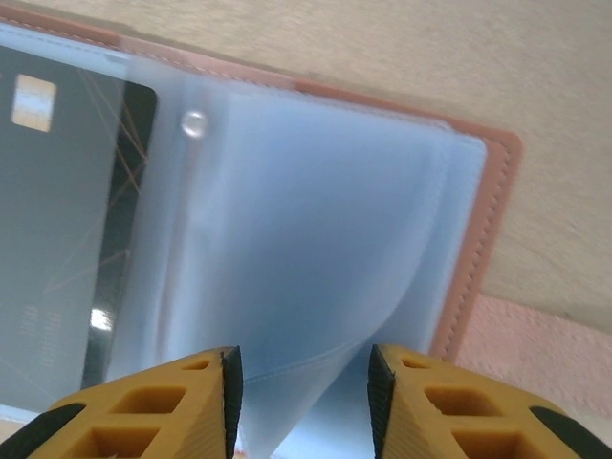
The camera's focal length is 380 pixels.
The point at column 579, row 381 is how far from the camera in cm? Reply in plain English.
Relative to the camera, the point at column 579, row 381 sits at a depth of 10cm.

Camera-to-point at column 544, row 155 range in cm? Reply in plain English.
The z-distance from the camera to the point at column 544, row 155 is 10cm.

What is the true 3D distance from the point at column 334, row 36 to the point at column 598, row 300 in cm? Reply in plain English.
The direct distance between the point at column 334, row 36 and the point at column 598, row 300 works out to 10cm.

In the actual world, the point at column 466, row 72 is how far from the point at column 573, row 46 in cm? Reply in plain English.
Measured point to point, the point at column 466, row 72 and the point at column 573, row 46 are 3cm apart.

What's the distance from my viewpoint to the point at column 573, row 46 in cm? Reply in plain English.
Seen from the camera, the point at column 573, row 46 lies at a depth of 9cm.

